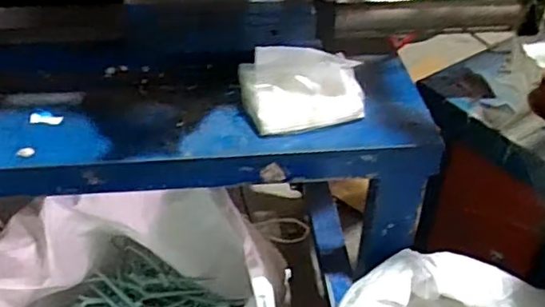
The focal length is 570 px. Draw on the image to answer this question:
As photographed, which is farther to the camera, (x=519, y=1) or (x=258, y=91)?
(x=519, y=1)

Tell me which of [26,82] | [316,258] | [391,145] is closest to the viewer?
[391,145]

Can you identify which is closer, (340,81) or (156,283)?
(340,81)

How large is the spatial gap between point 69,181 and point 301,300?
2.533ft

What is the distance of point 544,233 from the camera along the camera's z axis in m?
0.74

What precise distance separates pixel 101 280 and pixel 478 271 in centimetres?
55.2

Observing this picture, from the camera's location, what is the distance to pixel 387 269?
2.185 feet

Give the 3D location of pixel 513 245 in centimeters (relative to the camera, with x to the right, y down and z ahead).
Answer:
(34.6, 13.1, 82.2)

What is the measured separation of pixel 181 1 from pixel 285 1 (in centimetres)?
14.5

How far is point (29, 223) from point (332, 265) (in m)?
0.58

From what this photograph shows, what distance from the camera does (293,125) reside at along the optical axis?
0.61m

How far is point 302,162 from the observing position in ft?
2.01

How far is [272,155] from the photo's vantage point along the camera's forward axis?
0.61 metres

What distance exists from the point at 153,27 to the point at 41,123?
0.17m

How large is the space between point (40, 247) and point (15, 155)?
23.1cm

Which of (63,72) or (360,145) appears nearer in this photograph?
(360,145)

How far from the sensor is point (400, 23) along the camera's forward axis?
731mm

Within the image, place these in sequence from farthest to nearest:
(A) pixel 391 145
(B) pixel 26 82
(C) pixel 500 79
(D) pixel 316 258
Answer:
(D) pixel 316 258 → (C) pixel 500 79 → (B) pixel 26 82 → (A) pixel 391 145

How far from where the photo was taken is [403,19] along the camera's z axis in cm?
72.8

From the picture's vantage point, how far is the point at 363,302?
25.16 inches

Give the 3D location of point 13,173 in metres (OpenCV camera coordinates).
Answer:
(-0.260, 0.021, 0.577)

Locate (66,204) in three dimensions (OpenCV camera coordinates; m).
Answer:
(-0.278, 0.069, 0.775)

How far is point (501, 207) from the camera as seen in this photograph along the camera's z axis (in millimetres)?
813
